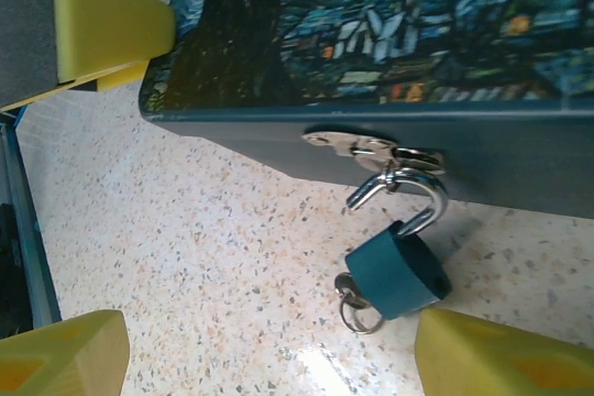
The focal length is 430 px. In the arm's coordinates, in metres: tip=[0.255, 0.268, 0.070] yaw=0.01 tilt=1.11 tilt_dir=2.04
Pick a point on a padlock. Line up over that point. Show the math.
Padlock: at (396, 276)
Where the gripper would land: (404, 347)
Gap right in the image ~ 0.013 m
Gap up in the image ~ 0.016 m
Image right, in the arm's axes = (cos(yaw), sin(yaw)) = (cos(0.01), sin(0.01)) = (1.000, 0.010)
Image up, in the arm's axes = (-sin(yaw), cos(yaw)) = (-0.010, 1.000)
Move = gap right * image right + gap up * image up = 0.013 * (1.000, 0.010) + 0.016 * (-0.010, 1.000) = (0.013, 0.016) m
Target = tip + move = (0.255, 0.268) + (0.013, 0.016) = (0.268, 0.284) m
Length of the move = sqrt(0.013**2 + 0.016**2) = 0.021 m
Lined up before the move (within 0.02 m)? 0.021 >= 0.02, so no
